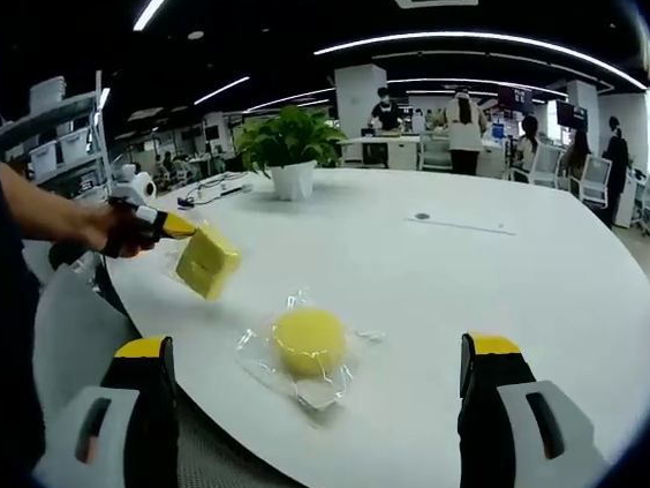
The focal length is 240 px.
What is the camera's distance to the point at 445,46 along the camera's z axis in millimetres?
3054

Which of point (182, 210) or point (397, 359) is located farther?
point (182, 210)

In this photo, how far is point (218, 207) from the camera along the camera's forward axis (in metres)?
0.909

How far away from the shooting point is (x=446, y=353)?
23.6 centimetres

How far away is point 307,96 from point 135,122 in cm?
442.4

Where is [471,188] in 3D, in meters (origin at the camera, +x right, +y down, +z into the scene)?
(0.547, -0.198, 0.766)

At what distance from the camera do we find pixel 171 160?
15.895 feet

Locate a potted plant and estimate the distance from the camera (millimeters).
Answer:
(291, 150), 729 millimeters

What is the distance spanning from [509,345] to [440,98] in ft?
21.182

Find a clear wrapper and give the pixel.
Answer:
(293,381)

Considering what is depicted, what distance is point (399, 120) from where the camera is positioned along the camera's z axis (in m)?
3.557

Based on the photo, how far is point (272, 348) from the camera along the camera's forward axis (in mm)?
280

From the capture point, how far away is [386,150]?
3192 millimetres

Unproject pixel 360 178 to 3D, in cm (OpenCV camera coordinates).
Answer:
(15.7, -29.0, 104.2)

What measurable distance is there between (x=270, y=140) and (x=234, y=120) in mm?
5332

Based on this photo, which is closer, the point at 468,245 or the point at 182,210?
the point at 468,245

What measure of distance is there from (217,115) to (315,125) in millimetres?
5814

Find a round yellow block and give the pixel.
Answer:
(310,340)

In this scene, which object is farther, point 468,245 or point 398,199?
point 398,199

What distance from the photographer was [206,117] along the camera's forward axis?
5013 mm

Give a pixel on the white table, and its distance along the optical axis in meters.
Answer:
(500,294), 0.295 meters

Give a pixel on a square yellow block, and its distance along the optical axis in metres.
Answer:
[208, 262], 0.302 metres
